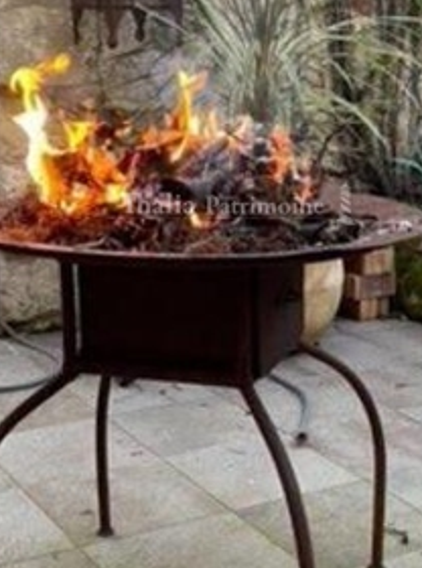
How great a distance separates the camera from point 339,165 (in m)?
4.27

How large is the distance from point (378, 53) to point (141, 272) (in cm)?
272

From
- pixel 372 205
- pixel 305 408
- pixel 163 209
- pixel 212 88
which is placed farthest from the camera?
pixel 212 88

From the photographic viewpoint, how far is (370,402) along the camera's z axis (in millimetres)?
2157

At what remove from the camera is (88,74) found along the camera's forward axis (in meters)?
3.71

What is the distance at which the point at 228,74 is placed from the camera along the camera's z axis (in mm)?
3610

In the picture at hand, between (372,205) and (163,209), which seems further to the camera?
(372,205)

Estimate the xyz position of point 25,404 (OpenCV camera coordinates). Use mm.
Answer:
(-327, 211, 1950)

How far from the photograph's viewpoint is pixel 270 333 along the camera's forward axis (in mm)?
1841

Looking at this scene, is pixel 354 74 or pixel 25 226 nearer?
pixel 25 226

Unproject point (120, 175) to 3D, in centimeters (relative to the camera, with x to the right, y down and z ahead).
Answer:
(-16, -19, 189)

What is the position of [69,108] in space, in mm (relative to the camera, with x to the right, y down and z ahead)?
(-483, -602, 3710)

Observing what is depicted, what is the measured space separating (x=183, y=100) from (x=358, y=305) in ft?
6.75

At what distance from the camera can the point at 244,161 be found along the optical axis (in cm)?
188

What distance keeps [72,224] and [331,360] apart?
2.01 ft

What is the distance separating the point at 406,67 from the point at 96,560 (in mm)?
2727

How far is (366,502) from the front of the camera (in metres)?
2.57

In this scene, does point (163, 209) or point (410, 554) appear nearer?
point (163, 209)

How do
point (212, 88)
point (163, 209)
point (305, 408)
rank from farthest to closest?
point (212, 88) > point (305, 408) > point (163, 209)

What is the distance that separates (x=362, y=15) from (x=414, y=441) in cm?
197

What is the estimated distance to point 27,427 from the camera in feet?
9.91

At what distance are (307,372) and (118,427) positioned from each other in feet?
2.41

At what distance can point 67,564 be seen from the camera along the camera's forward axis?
7.49 ft
